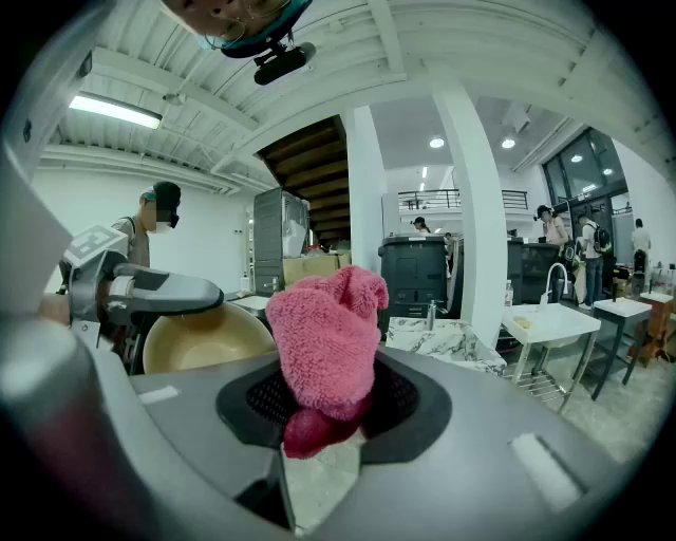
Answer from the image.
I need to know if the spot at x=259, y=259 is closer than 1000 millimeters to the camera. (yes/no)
no
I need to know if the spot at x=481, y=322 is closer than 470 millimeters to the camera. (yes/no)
no
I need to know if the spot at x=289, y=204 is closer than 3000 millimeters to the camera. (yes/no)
yes
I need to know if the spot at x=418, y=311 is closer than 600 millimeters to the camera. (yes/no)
no
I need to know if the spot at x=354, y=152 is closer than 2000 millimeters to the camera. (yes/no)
yes
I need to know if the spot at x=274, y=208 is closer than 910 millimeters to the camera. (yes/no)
no
